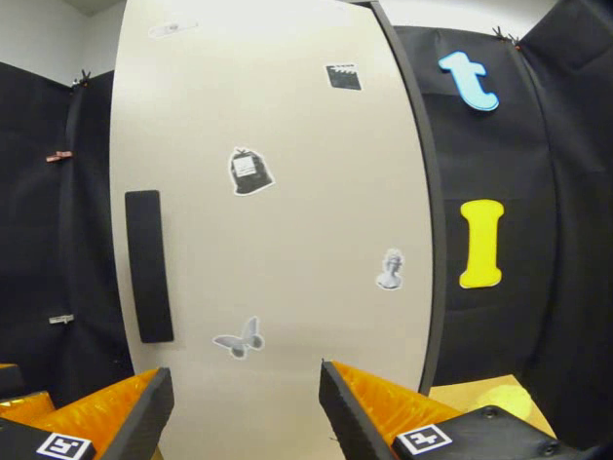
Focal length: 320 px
**Question:** Compute the depth difference, point [72, 127] minus point [380, 142].
**Answer:** 24.3 inches

**Question:** From this vantage point, how far off is point [372, 156]?
**Answer:** 12.8 inches

**Question:** Distance of point [429, 260] relative to point [64, 129]?
**Answer:** 53.6 inches

**Question:** Camera-to-point [57, 210] range?
**Answer:** 34.0 inches

**Question:** What is the distance between the camera and point [429, 260]?
**Answer:** 13.1 inches

**Question:** Could you estimate how far point [64, 129] is from the camera?
**Answer:** 36.7 inches

**Question:** Say the depth of point [24, 81].
**Answer:** 28.1 inches

